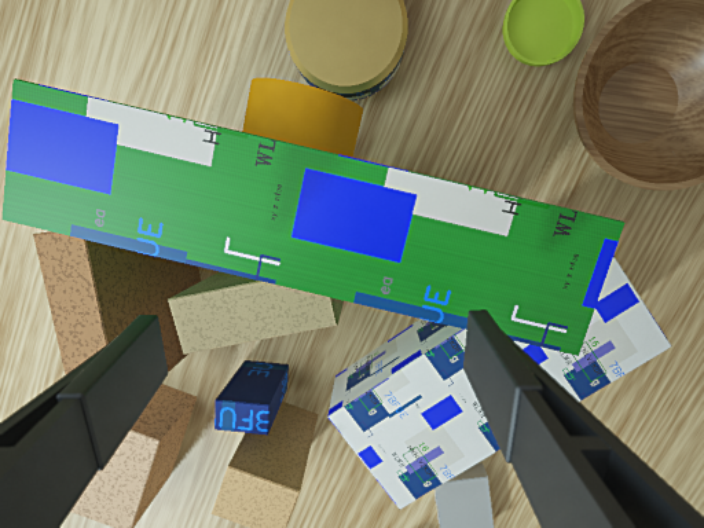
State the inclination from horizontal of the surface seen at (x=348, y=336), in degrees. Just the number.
0

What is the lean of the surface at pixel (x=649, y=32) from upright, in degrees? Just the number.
43

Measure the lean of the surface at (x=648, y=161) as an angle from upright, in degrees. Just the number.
45

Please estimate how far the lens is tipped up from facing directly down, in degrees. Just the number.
10

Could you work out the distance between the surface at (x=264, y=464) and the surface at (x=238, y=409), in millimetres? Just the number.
41

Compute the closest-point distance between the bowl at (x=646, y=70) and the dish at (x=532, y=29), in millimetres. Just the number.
18

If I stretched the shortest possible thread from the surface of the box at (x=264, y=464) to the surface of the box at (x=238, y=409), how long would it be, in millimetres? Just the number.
7

